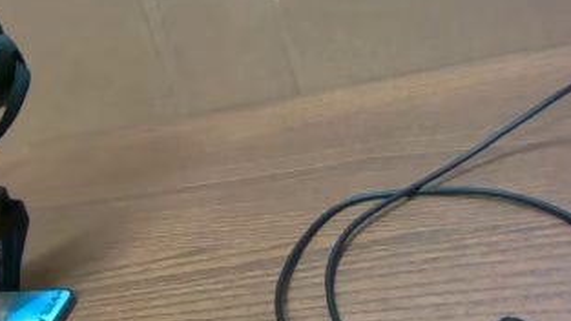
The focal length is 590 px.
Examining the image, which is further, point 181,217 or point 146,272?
point 181,217

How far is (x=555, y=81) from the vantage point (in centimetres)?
51.8

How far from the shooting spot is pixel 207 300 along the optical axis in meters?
0.399

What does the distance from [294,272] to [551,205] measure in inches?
6.39

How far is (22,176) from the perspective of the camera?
0.686m

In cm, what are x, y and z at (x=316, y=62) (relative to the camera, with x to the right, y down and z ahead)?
(3.1, -10.3, 62.9)

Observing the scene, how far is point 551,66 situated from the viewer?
21.34 inches

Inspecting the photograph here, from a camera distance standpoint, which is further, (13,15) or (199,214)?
(13,15)

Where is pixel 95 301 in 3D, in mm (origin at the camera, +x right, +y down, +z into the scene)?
(-141, 105, 429)

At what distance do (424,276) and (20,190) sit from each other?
477mm

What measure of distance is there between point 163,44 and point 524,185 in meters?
0.409

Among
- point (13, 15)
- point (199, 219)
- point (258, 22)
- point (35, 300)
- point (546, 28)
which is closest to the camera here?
point (35, 300)

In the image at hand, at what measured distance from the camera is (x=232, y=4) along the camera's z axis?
0.616 metres

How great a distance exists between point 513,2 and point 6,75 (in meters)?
0.441

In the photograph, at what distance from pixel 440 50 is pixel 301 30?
13.6 cm

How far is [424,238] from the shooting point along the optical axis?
0.397m

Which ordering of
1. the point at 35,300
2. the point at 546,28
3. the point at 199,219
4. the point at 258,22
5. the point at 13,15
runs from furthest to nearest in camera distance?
the point at 13,15 → the point at 258,22 → the point at 546,28 → the point at 199,219 → the point at 35,300

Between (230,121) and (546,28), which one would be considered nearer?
(546,28)

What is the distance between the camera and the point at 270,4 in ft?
1.993

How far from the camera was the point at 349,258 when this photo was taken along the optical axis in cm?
39.8

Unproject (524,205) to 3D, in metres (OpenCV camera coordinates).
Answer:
(0.147, 0.027, 0.397)

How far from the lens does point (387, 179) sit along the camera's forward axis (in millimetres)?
463

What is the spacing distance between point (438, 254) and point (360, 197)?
86 mm
